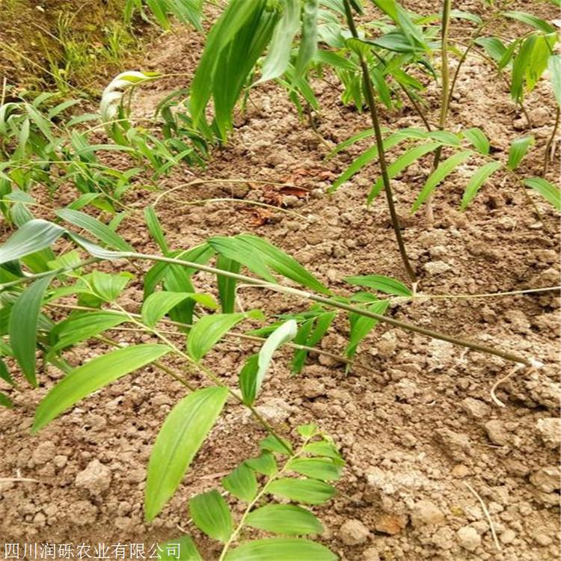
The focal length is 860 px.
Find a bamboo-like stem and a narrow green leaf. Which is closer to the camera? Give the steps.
Bamboo-like stem: at (188, 326), depth ≈ 75.3 cm
Narrow green leaf: at (180, 445), depth ≈ 58.5 cm
Comparison: 58.5 < 75.3
Closer: narrow green leaf
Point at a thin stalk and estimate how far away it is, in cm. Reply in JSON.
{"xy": [307, 296], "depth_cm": 70.7}
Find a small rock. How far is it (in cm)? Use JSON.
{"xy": [94, 478], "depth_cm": 82.5}
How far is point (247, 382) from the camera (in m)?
0.67
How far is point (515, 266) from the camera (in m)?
0.93
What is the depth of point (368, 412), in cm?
84.7
